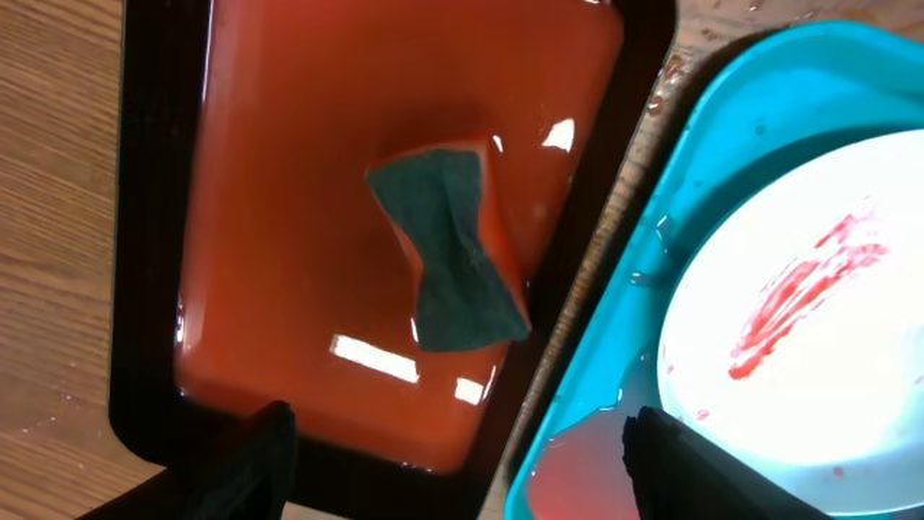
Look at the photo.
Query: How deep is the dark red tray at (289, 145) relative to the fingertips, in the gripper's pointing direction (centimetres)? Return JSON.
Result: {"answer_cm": 14.5}
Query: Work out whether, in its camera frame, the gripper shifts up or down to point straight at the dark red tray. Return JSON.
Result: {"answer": "up"}
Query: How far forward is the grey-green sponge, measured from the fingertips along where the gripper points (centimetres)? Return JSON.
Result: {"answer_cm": 10.8}
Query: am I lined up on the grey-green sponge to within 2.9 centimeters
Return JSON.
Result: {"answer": true}
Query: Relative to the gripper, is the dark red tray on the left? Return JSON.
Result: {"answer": true}
